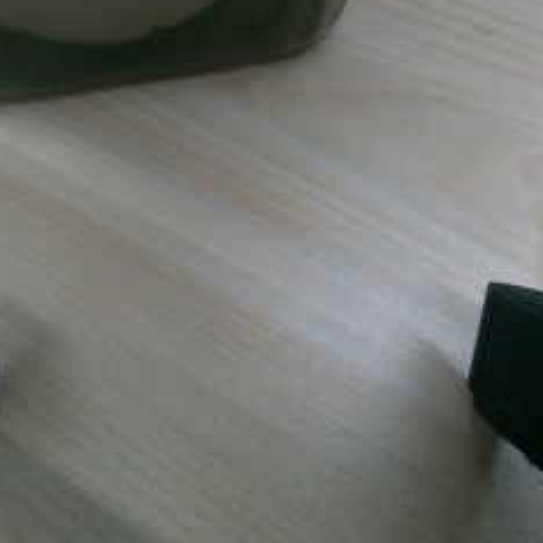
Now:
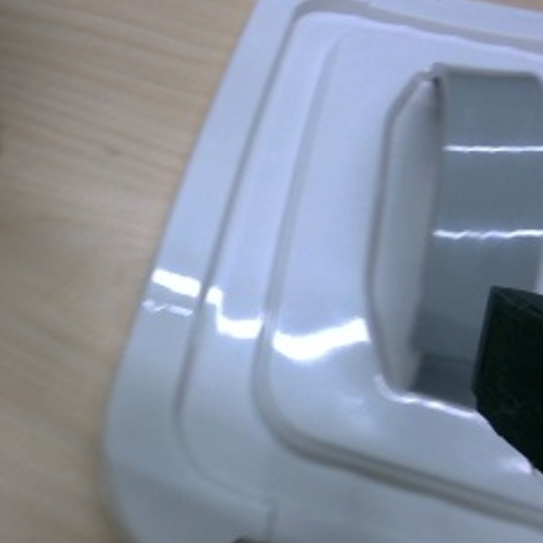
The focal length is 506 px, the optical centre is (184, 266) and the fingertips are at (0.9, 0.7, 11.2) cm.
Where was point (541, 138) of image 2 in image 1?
out of view
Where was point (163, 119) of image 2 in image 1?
[539, 1]
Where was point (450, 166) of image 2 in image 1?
out of view
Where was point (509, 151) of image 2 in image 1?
out of view
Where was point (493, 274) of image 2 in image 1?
out of view
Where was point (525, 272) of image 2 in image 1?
out of view
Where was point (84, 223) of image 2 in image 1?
[466, 107]
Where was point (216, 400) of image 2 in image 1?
out of view
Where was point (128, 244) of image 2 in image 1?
[530, 137]
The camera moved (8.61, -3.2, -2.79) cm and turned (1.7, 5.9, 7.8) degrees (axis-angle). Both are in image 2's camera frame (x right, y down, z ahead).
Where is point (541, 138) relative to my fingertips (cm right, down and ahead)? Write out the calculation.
In image 1: out of view, so can't triangulate
Depth by eye ≈ 12.7 cm
Right of the camera ≈ 9.1 cm
Down from the camera ≈ -3.3 cm
From the fingertips = (right, down, depth) - fingertips = (9.1, -3.3, 12.7) - (0.9, 0.7, 11.2) = (8.2, -4.0, 1.5) cm
Between the fingers? no
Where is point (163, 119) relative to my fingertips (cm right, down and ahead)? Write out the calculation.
In image 1: (539, 1)
Lens distortion: small
Without the rotation = (539, 1) rotated by (-1.7, -5.9, -7.8) degrees = (427, -4)
Parallax in x = 427 - 163 = 264 px
Pixels from centre = 427 - 184 = 243 px
Depth = (focal length × move right - pixels from centre × move ahead) / parallax = (506 × 8.61 - 243 × (-2.79)) / 264 = (4356.66 - (-677.97)) / 264 = 5034.63 / 264 = 19.1 cm
Right of the camera = (x - centre x) × depth / focal length = (163 - 184) × 19.1 / 506 = -0.8 cm
Down from the camera = (y - centre y) × depth / focal length = (119 - 266) × 19.1 / 506 = -5.5 cm
From the fingertips = (right, down, depth) - fingertips = (-0.8, -5.5, 19.1) - (0.9, 0.7, 11.2) = (-1.7, -6.2, 7.9) cm
Between the fingers? no
